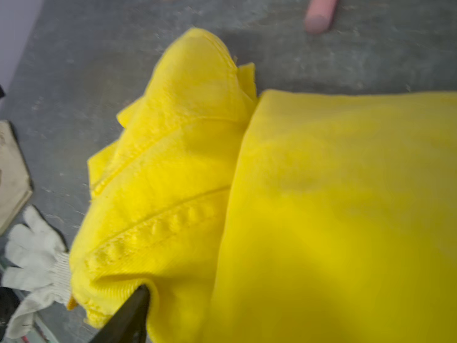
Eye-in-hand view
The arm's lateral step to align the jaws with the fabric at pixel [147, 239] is 1.4 inches left.
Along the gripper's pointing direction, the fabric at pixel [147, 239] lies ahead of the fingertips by 0.9 inches.
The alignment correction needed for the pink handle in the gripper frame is 4.5 inches right and 5.1 inches up.
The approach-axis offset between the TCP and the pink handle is 8.0 inches.
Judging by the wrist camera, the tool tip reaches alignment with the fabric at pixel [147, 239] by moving up.
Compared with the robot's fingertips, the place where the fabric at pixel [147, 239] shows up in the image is higher.
